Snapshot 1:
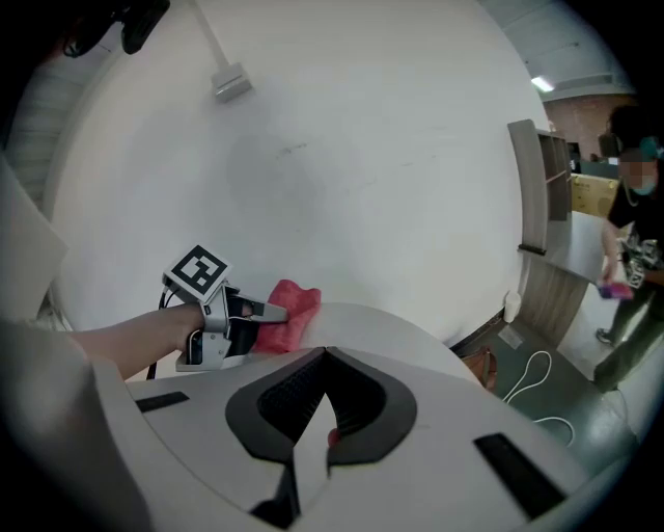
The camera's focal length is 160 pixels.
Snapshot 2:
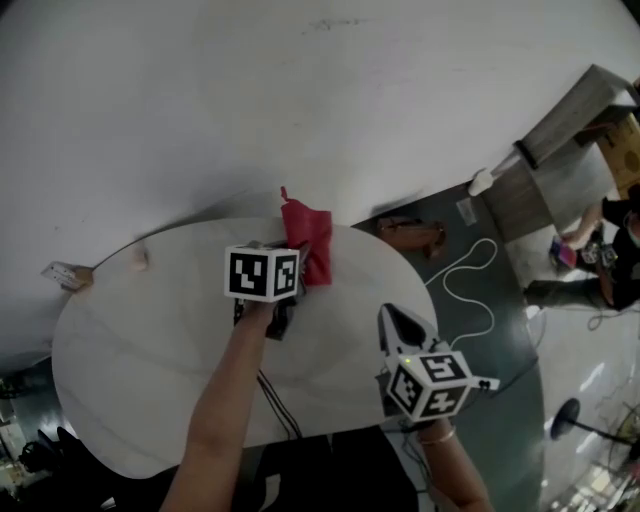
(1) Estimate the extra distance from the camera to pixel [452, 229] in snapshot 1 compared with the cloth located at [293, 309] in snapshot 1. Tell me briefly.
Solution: Close to 0.145 metres.
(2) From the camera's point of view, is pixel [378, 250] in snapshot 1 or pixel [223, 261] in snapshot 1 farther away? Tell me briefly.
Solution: Probably pixel [378, 250] in snapshot 1.
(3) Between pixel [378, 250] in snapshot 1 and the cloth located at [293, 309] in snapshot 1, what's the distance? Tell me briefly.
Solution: roughly 0.276 metres
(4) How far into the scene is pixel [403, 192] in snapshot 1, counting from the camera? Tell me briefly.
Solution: Its depth is about 0.372 metres.
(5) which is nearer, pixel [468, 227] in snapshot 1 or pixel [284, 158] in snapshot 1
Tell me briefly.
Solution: Pixel [284, 158] in snapshot 1 is nearer.
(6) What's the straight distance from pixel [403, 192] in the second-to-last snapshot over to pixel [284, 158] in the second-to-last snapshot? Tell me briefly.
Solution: Best guess: 0.311 metres.
